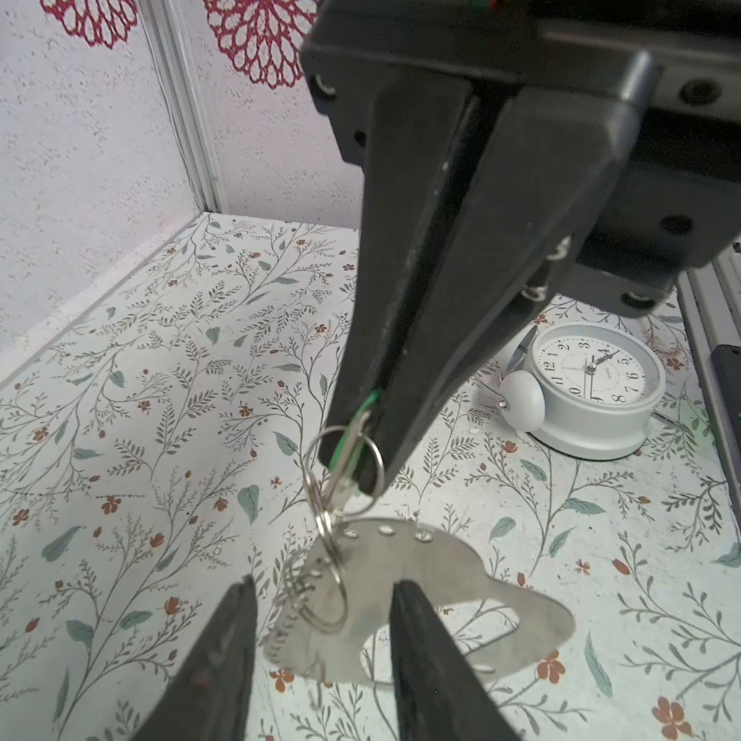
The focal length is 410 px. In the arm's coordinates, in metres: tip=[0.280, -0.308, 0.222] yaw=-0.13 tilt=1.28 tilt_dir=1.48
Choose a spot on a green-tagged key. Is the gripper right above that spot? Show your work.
Green-tagged key: pixel (364, 414)
Spot straight below the gripper: below the image
Error right in the image ≈ 0.013 m
Error up in the image ≈ 0.024 m
Image right, in the arm's axes = (cos(yaw), sin(yaw)) = (cos(-0.13), sin(-0.13)) = (0.992, -0.130)
Image up, in the arm's axes = (-sin(yaw), cos(yaw)) = (0.130, 0.992)
Move = error right · image right + error up · image up = 0.013 · (0.992, -0.130) + 0.024 · (0.130, 0.992) = (0.016, 0.022) m
Goal = tip + move = (0.280, -0.308) + (0.016, 0.022) = (0.296, -0.286) m
Length of the move = √(0.016² + 0.022²) = 0.027 m
Lined up (within 0.02 m)? 0.027 ≥ 0.02, so no
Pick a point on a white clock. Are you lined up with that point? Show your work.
White clock: pixel (593, 378)
Spot straight below the gripper: below the image
Error right in the image ≈ 0.215 m
Error up in the image ≈ 0.213 m
Image right, in the arm's axes = (cos(yaw), sin(yaw)) = (cos(-0.13), sin(-0.13)) = (0.992, -0.130)
Image up, in the arm's axes = (-sin(yaw), cos(yaw)) = (0.130, 0.992)
Move = error right · image right + error up · image up = 0.215 · (0.992, -0.130) + 0.213 · (0.130, 0.992) = (0.241, 0.183) m
Goal = tip + move = (0.280, -0.308) + (0.241, 0.183) = (0.521, -0.125) m
Length of the move = √(0.241² + 0.183²) = 0.303 m
Lined up (within 0.02 m)? 0.303 ≥ 0.02, so no
